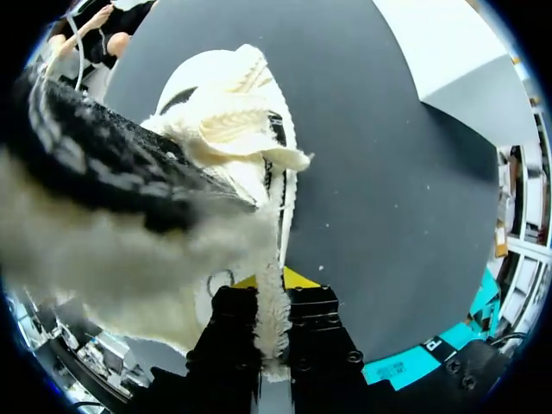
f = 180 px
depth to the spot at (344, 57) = 128 mm
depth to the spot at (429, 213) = 141 mm
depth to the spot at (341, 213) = 139 mm
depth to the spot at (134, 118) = 129 mm
